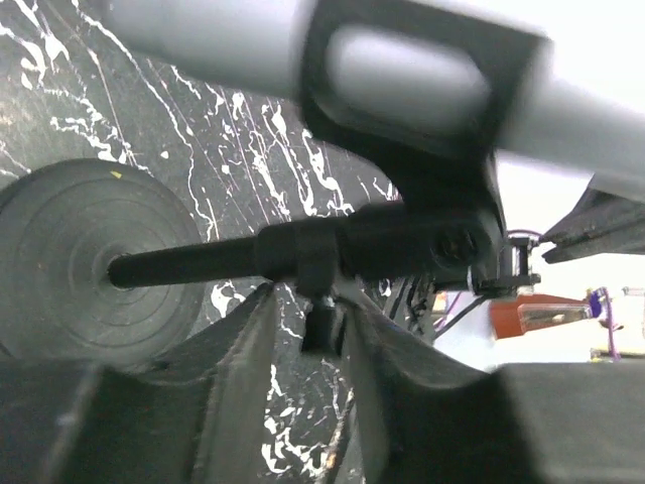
If you traced a finger across the picture starting from its right side, would it hit the clip seen at (433, 151) after the small knob seen at (320, 327)?
1) no
2) yes
1
If a robot sorting these two by position mixed up its rule and ordered them right-to-left instead of left-to-right, which comes first, the clip seen at (433, 151) or the small knob seen at (320, 327)?
1) the clip
2) the small knob
1
Ranked by vertical place in the image, with rank 1 nearest the top edge, which of the small knob seen at (320, 327) or the clip seen at (433, 151) has the lower-numbered rank?
1) the small knob
2) the clip
2
